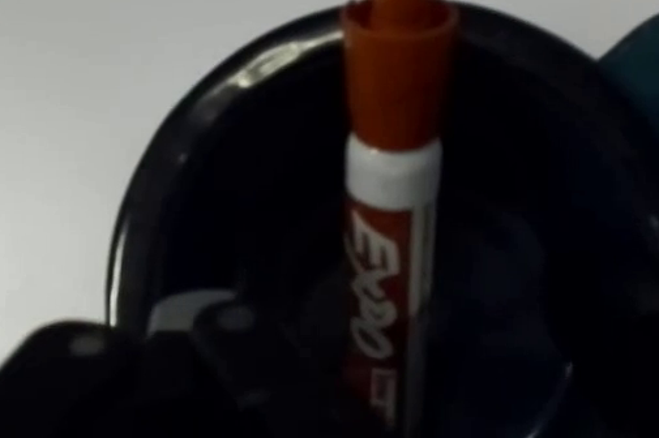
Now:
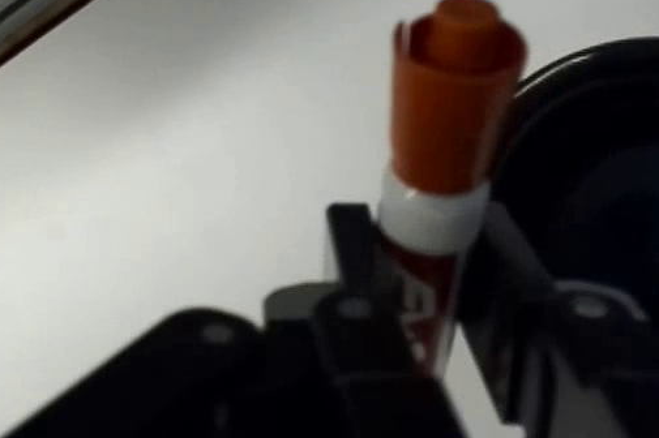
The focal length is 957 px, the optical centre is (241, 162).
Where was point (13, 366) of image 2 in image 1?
out of view
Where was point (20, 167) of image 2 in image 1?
out of view
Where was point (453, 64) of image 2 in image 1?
moved
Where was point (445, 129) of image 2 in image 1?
moved
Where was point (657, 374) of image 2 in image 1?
on the gripper
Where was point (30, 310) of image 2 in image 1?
out of view
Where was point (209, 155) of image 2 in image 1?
out of view
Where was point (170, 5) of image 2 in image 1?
out of view
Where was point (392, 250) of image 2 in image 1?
on the gripper
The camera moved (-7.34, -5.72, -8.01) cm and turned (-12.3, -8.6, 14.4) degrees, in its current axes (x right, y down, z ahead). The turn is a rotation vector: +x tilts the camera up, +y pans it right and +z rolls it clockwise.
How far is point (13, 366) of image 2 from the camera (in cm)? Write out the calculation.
In image 1: out of view, so can't triangulate
Depth: about 41.7 cm
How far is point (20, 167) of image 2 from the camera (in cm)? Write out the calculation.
In image 1: out of view, so can't triangulate
Depth: about 41.2 cm
